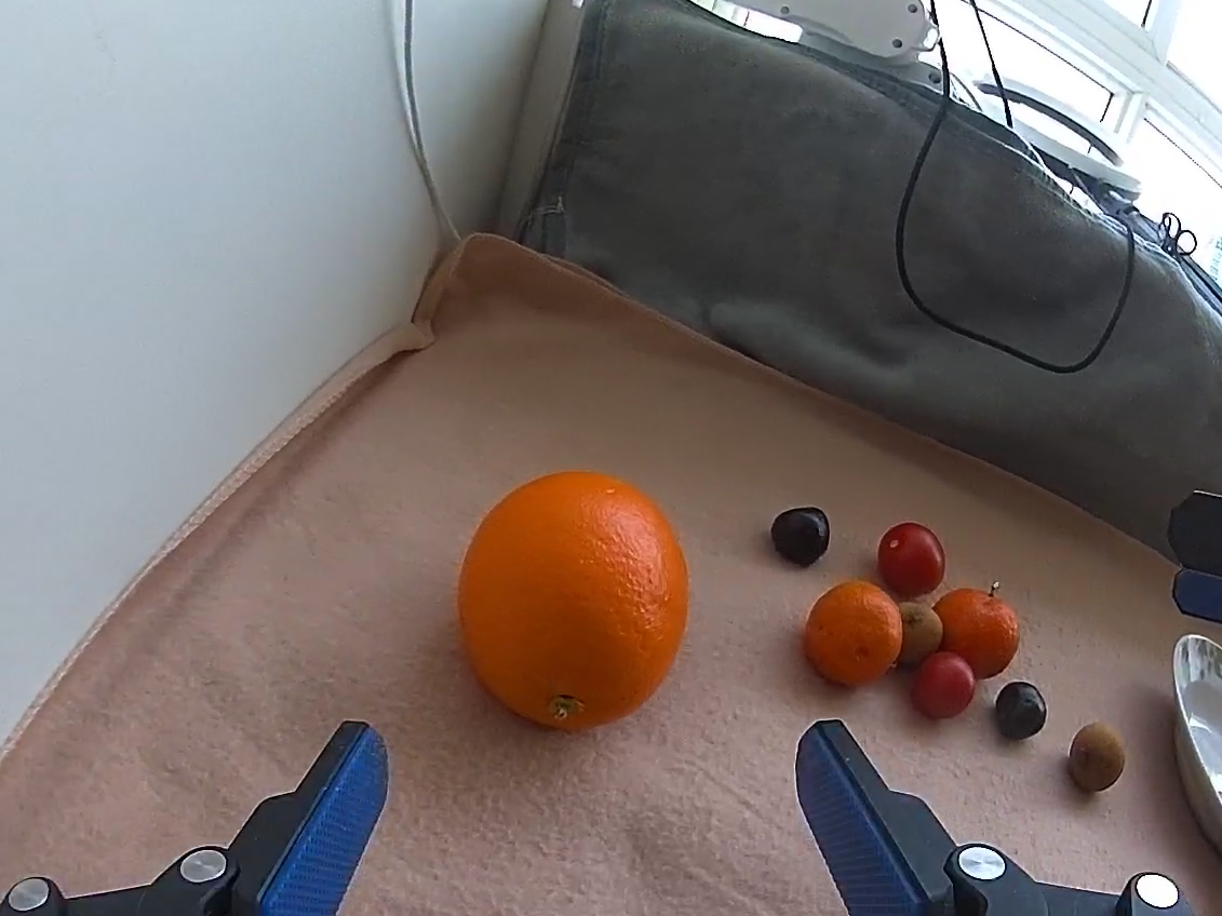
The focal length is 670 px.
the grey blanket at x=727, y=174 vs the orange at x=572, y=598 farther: The grey blanket.
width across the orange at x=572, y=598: 6.0 cm.
